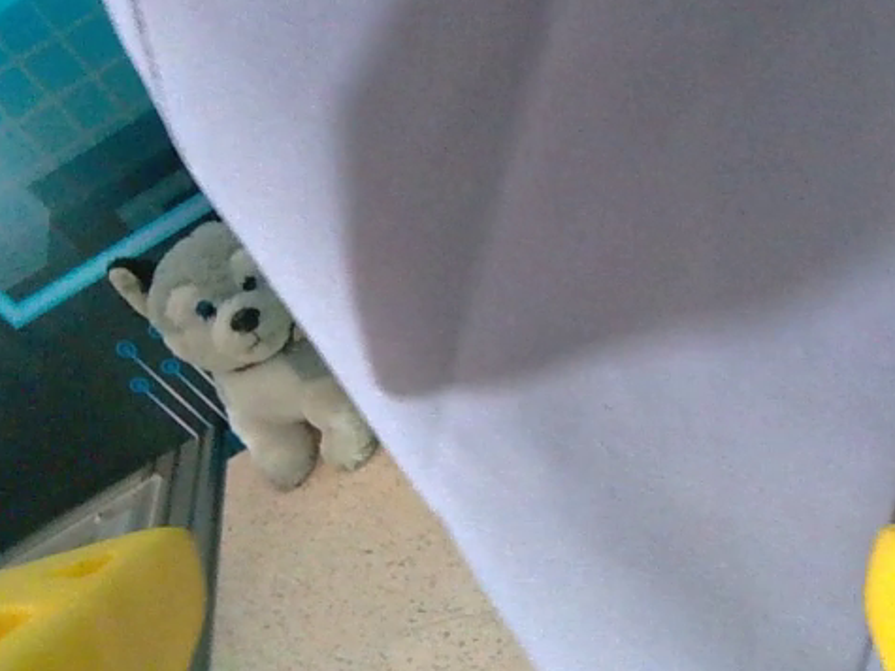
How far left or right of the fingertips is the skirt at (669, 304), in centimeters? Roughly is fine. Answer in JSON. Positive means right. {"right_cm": 2}
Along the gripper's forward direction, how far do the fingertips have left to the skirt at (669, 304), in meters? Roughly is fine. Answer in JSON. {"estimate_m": 0.02}
